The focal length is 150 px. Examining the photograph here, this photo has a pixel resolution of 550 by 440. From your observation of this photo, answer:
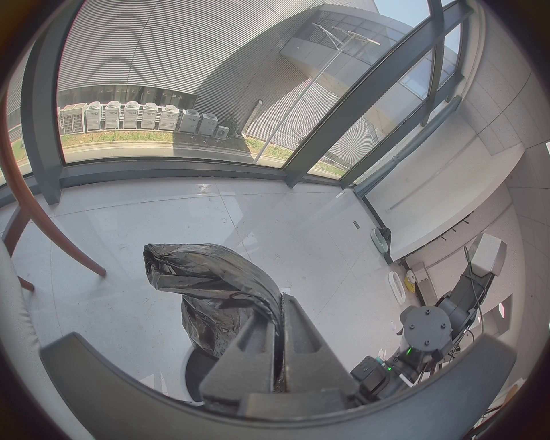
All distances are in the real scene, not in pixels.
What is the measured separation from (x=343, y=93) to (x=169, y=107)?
3.479 ft

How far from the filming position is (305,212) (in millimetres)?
1199

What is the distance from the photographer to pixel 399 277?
2047 millimetres

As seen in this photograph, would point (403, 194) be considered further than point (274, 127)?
Yes

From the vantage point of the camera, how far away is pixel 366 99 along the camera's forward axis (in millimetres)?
709

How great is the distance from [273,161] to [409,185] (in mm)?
3023

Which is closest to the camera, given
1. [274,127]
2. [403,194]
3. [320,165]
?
[274,127]

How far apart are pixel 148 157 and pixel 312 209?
3.951ft

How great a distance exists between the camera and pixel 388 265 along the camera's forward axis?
188.1cm

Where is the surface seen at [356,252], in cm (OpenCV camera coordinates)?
(83.2, 32.8, 138.1)

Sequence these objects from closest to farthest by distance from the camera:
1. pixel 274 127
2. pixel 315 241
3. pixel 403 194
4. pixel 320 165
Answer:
pixel 274 127 → pixel 315 241 → pixel 320 165 → pixel 403 194

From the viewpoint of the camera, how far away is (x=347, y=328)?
0.75 meters

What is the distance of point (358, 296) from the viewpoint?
99.4cm

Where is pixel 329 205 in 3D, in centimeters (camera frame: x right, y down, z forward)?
(60.5, -16.5, 159.5)

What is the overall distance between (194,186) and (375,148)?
2433mm

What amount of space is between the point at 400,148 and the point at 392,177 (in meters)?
0.64

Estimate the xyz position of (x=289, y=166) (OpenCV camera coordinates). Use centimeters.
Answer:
(12.4, -45.9, 122.2)

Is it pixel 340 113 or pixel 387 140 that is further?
pixel 387 140

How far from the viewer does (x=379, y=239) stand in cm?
199.8

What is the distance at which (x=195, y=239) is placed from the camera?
564 mm

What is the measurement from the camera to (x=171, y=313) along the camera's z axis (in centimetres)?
37.2

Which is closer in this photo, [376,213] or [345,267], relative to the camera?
[345,267]

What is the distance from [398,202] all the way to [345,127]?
8.910 feet
